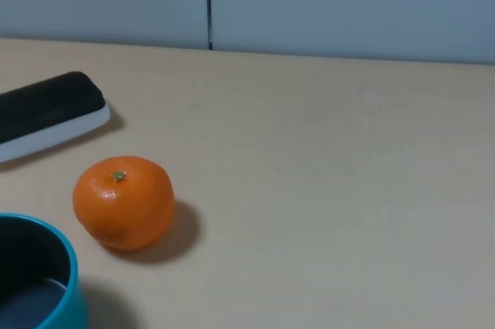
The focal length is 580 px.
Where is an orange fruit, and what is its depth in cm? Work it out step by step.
Position in the image: (123, 196)
Edges: (73, 203), (174, 203)
Size in pixels = 174 − 73 = 101 px
Real size ≈ 7.4 cm
Depth = focal length × real size ÷ size in pixels = 580 × 7.4 ÷ 101 = 42.5 cm
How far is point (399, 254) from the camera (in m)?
0.487
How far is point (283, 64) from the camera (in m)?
0.664
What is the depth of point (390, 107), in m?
0.624
